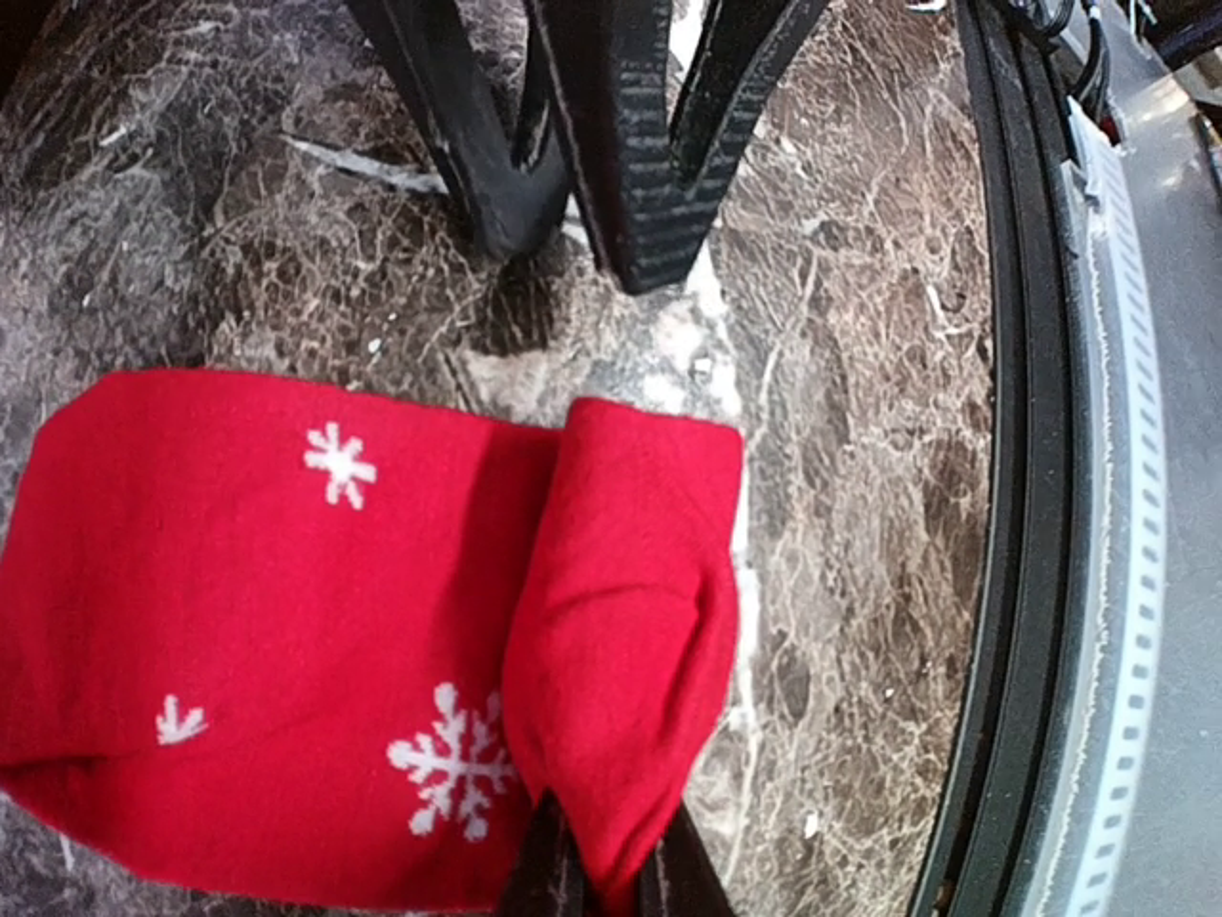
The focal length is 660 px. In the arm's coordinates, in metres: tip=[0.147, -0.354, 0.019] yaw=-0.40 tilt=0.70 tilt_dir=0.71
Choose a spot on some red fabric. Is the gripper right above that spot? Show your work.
Red fabric: at (249, 648)
Going straight down, the gripper lands at: (580, 780)
Gap right in the picture: about -0.052 m
Gap up in the picture: about 0.025 m
Picture right, in the arm's axes = (cos(yaw), sin(yaw)) = (cos(-0.40), sin(-0.40)) = (0.921, -0.389)
Picture up, in the arm's axes = (-sin(yaw), cos(yaw)) = (0.389, 0.921)
Move = gap right * picture right + gap up * picture up = -0.052 * (0.921, -0.389) + 0.025 * (0.389, 0.921) = (-0.038, 0.043) m
Target = tip + move = (0.147, -0.354) + (-0.038, 0.043) = (0.109, -0.311) m
Length of the move = sqrt((-0.038)^2 + 0.043^2) = 0.057 m
Lined up (within 0.02 m)? 0.057 >= 0.02, so no
